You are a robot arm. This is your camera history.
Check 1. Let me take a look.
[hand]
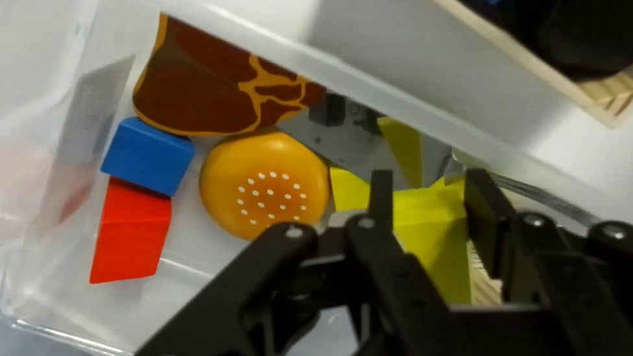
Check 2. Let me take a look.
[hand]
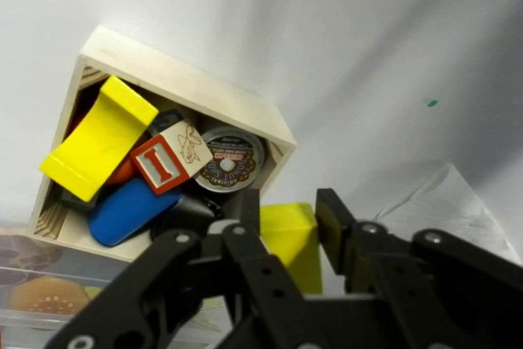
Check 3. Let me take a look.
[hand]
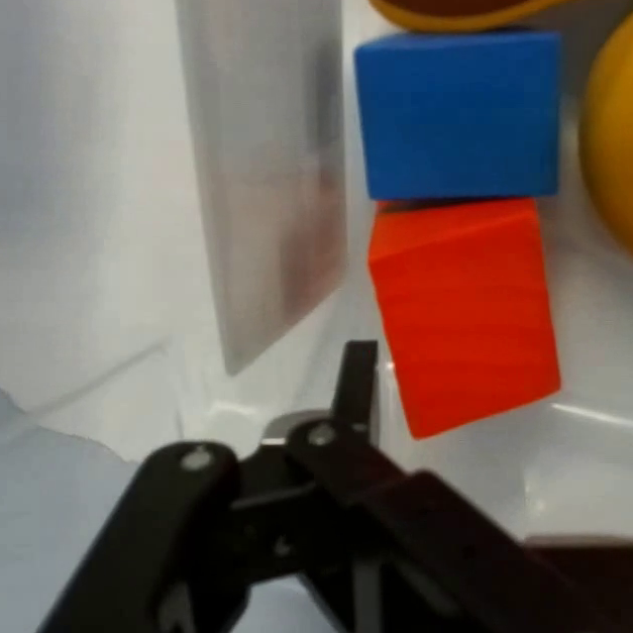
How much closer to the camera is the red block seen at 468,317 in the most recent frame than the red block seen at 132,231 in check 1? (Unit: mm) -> 95 millimetres
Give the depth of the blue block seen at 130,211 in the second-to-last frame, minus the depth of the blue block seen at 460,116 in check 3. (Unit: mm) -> 101 millimetres
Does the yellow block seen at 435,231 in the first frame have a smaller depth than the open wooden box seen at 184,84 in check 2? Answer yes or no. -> yes
